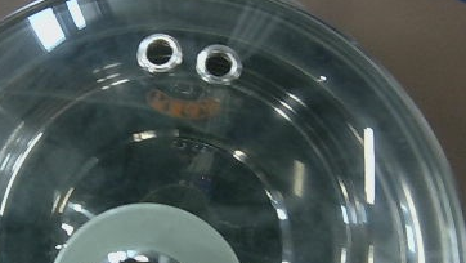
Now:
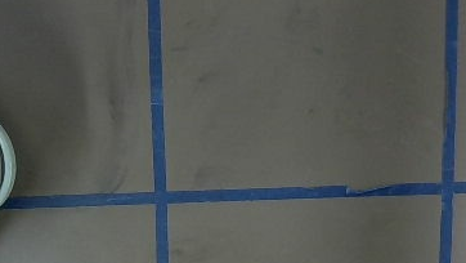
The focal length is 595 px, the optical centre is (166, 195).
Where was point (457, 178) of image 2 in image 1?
out of view
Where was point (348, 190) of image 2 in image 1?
out of view
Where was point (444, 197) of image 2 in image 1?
out of view
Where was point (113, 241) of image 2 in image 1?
out of view
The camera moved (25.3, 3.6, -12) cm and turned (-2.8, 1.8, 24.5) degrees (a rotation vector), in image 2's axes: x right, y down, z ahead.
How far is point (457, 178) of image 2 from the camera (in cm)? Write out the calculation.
Same point in image 1: out of view, so can't triangulate
Estimated depth ~ 49.2 cm
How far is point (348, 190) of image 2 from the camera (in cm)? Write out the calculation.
Same point in image 1: out of view, so can't triangulate
Estimated depth ~ 49.3 cm
